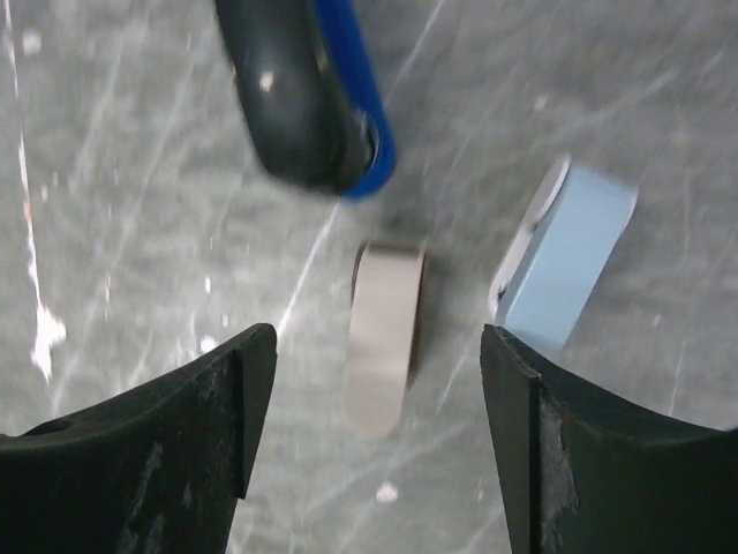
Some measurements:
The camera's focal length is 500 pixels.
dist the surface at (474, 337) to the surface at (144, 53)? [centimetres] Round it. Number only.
17
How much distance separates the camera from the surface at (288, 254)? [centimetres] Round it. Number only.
21
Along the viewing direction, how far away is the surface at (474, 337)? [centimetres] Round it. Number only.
21
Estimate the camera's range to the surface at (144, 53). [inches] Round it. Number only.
8
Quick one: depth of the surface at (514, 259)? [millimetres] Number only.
188
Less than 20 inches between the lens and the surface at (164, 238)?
Yes.
